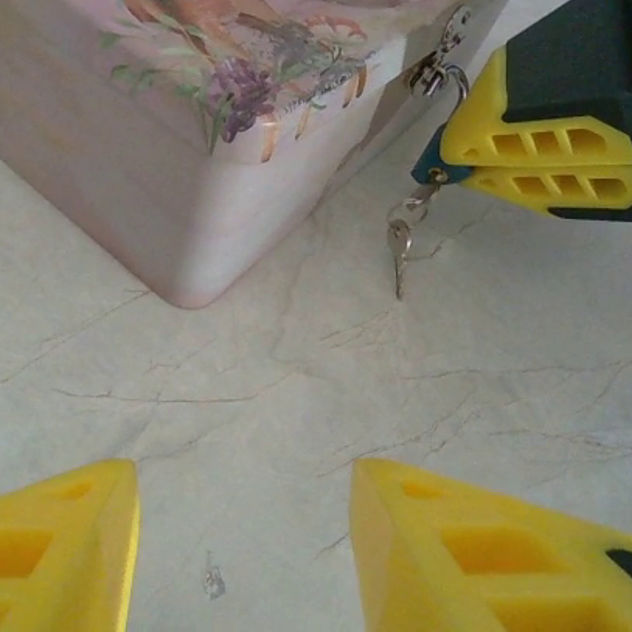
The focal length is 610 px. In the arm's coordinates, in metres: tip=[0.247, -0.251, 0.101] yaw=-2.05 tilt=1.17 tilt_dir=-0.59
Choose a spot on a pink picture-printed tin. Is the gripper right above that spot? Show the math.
Pink picture-printed tin: pixel (184, 58)
Spot straight below the gripper: (160, 603)
Gap right in the picture ~ -0.016 m, ignoring height (the point only appears right of the landing spot because of the viewpoint)
Gap up in the picture ~ 0.106 m
Picture right, in the arm's axes = (cos(yaw), sin(yaw)) = (cos(-2.05), sin(-2.05)) = (-0.461, -0.887)
Picture up, in the arm's axes = (-sin(yaw), cos(yaw)) = (0.887, -0.461)
Move = gap right * picture right + gap up * picture up = -0.016 * (-0.461, -0.887) + 0.106 * (0.887, -0.461) = (0.101, -0.035) m
Goal = tip + move = (0.247, -0.251) + (0.101, -0.035) = (0.348, -0.286) m
Distance to move = sqrt(0.101**2 + (-0.035)**2) = 0.107 m
Lined up (within 0.02 m)? 0.107 >= 0.02, so no
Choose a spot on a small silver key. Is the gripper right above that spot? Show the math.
Small silver key: pixel (398, 232)
Spot straight below the gripper: (160, 603)
Gap right in the picture ~ 0.081 m
Gap up in the picture ~ 0.128 m
Picture right, in the arm's axes = (cos(yaw), sin(yaw)) = (cos(-2.05), sin(-2.05)) = (-0.461, -0.887)
Picture up, in the arm's axes = (-sin(yaw), cos(yaw)) = (0.887, -0.461)
Move = gap right * picture right + gap up * picture up = 0.081 * (-0.461, -0.887) + 0.128 * (0.887, -0.461) = (0.076, -0.131) m
Goal = tip + move = (0.247, -0.251) + (0.076, -0.131) = (0.323, -0.382) m
Distance to move = sqrt(0.076**2 + (-0.131)**2) = 0.151 m
Lined up (within 0.02 m)? 0.151 >= 0.02, so no
